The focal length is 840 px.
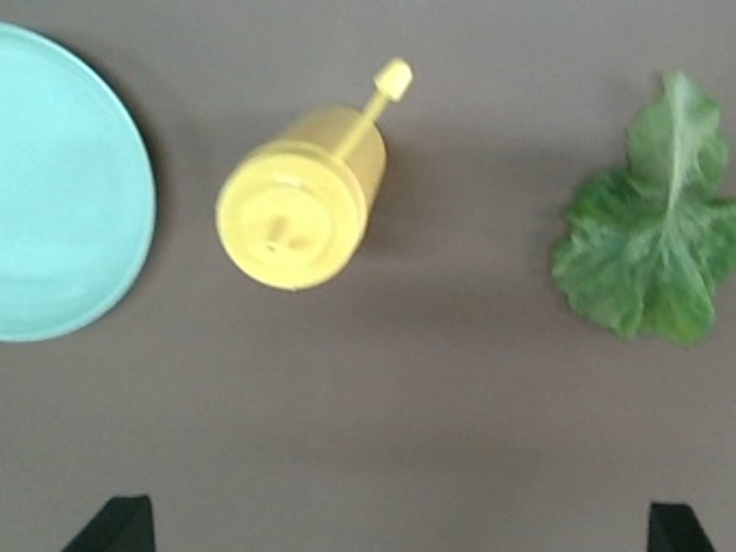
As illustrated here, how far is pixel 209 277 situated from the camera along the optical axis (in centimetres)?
56.3

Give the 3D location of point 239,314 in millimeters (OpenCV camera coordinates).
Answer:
(-83, 24, 569)

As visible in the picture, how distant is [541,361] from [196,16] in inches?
12.15

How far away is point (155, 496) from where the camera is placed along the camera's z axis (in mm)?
621

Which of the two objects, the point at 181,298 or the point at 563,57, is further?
the point at 181,298

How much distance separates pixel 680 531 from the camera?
0.430ft

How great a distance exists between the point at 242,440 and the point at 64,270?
16.3 centimetres

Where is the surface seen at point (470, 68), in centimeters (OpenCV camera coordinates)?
(6.2, -12.6, 50.0)

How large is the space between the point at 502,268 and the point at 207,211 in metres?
0.192

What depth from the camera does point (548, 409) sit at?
0.565 m

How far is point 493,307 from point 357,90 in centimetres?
16.4

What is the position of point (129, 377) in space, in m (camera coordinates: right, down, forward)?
(-0.159, 0.067, 0.594)

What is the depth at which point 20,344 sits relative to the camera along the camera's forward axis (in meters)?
0.595

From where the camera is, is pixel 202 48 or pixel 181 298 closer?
pixel 202 48

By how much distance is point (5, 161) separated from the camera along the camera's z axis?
0.548 metres

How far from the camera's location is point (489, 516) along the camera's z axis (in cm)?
59.5

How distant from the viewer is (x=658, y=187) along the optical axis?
0.491 metres

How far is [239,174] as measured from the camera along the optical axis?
14.40 inches

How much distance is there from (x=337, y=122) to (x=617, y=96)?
173mm

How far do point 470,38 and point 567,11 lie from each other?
0.198 feet

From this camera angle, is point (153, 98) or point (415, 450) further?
point (415, 450)

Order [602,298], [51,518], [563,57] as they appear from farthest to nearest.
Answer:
1. [51,518]
2. [602,298]
3. [563,57]

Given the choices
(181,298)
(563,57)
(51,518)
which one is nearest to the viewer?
(563,57)
